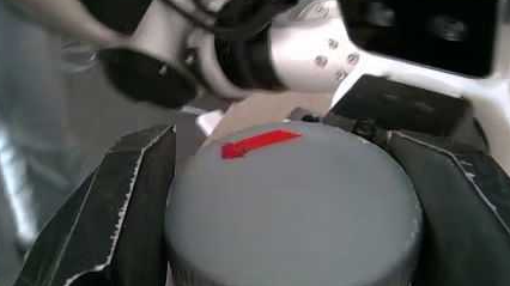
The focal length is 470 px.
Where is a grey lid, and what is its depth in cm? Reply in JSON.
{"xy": [289, 217], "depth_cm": 8.0}
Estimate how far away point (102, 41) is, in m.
0.28
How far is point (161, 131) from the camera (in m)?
0.10
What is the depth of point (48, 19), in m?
0.28
